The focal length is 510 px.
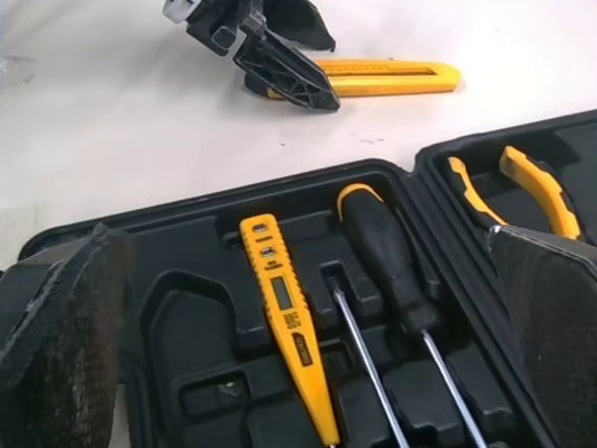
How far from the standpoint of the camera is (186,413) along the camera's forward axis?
199 mm

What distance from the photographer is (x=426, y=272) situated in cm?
23.0

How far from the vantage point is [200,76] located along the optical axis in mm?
349

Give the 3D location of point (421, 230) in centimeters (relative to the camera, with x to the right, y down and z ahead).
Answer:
(5.6, 0.3, 23.9)

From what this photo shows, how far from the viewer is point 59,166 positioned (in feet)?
0.970

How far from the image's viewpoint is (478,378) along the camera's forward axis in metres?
0.202

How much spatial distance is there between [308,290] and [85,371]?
0.158m

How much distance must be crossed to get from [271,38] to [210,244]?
129 millimetres

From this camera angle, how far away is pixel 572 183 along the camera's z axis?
0.257 m

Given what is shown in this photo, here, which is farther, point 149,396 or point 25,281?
point 149,396

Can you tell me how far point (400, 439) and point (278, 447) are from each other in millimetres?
44

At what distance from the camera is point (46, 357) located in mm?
60

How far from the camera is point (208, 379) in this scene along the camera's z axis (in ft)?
0.682

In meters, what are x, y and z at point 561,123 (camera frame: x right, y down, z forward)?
(0.141, -0.054, 0.280)

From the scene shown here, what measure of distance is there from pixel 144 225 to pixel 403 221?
123mm

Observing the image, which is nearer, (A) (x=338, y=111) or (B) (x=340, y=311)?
(B) (x=340, y=311)

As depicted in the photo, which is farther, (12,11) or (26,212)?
(12,11)
